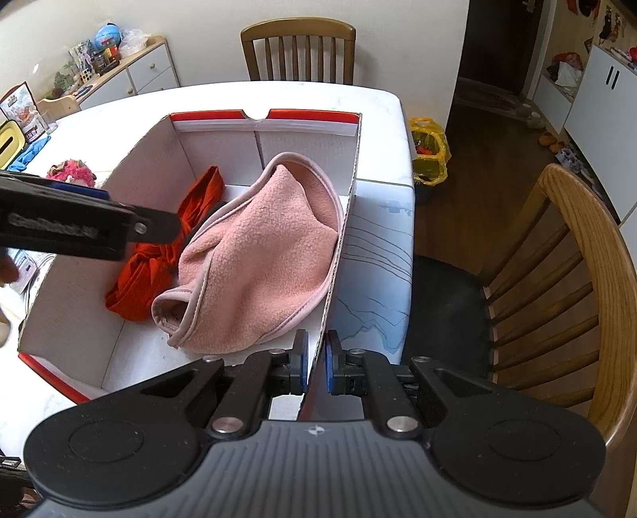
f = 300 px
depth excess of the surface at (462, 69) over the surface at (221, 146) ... 1.715 m
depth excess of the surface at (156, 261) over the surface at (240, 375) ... 0.172 m
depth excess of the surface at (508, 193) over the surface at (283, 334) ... 1.099 m
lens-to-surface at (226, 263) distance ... 0.190 m
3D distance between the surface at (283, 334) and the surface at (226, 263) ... 0.068 m
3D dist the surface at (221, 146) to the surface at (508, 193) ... 1.544 m
